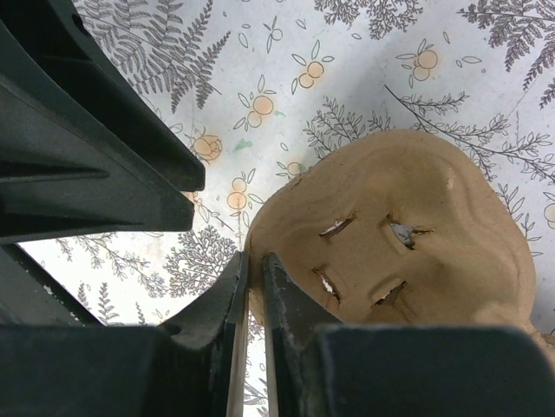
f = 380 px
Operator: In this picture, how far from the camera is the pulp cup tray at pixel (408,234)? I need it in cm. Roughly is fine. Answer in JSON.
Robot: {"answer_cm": 19}
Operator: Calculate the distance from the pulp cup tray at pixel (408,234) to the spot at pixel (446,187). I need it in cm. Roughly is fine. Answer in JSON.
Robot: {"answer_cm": 4}
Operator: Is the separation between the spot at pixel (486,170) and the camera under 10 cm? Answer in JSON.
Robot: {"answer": false}
